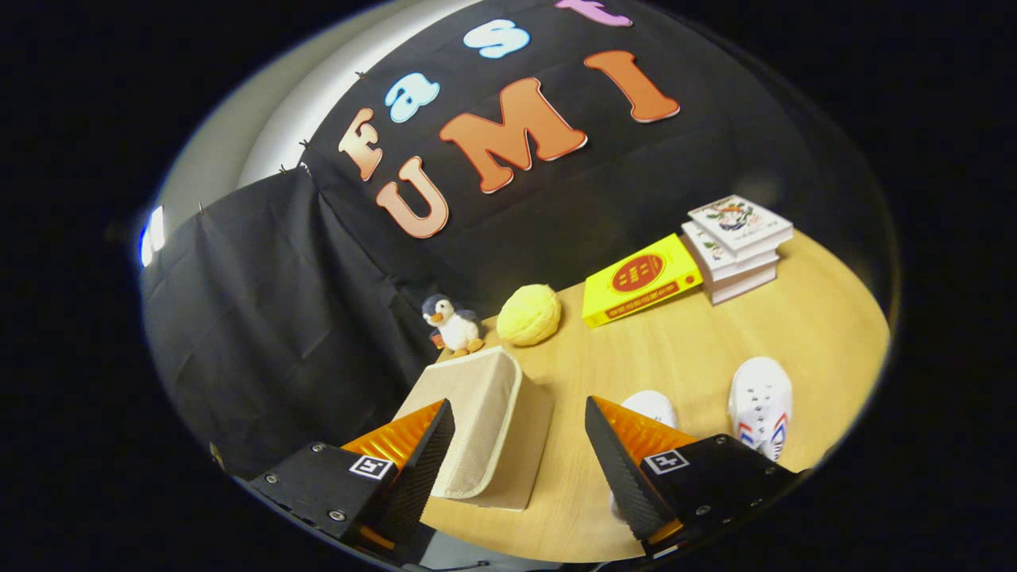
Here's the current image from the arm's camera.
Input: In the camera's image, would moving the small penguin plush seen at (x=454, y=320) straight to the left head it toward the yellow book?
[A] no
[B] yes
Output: A
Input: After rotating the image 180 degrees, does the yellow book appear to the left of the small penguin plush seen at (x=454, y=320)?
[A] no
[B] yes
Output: B
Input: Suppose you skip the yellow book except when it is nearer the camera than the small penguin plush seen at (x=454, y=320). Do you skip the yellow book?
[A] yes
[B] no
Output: B
